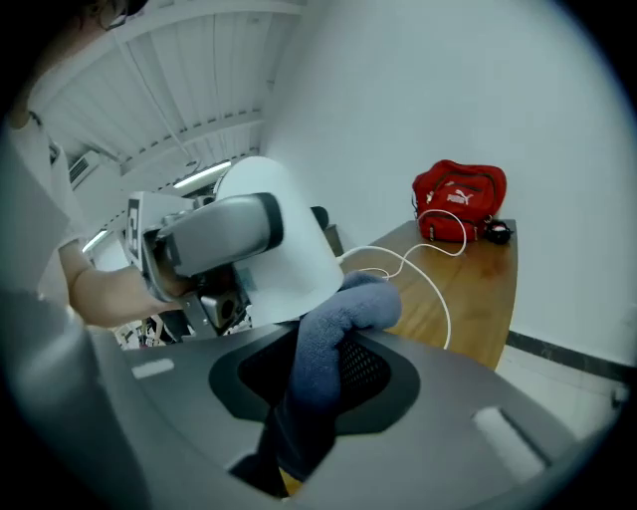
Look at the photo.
Check whether the camera can see a blue cloth. True or false?
True.
